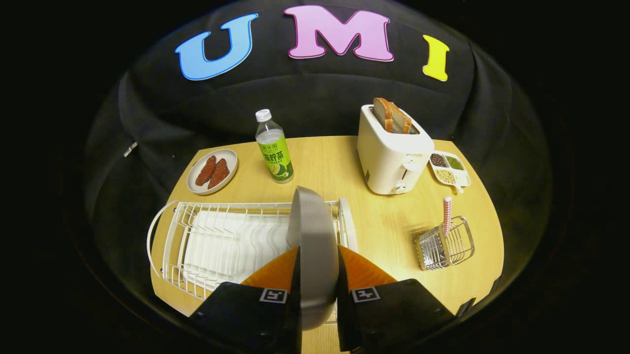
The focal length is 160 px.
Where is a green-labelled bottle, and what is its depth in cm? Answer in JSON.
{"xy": [273, 147], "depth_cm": 31.6}
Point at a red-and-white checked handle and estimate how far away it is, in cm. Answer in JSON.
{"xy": [447, 214], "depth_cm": 19.0}
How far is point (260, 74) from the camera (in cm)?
37.2
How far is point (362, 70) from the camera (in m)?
0.383
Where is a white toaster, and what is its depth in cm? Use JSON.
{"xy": [391, 152], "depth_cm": 26.2}
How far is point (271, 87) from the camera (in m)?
0.419
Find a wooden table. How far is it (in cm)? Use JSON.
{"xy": [384, 226], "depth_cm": 31.6}
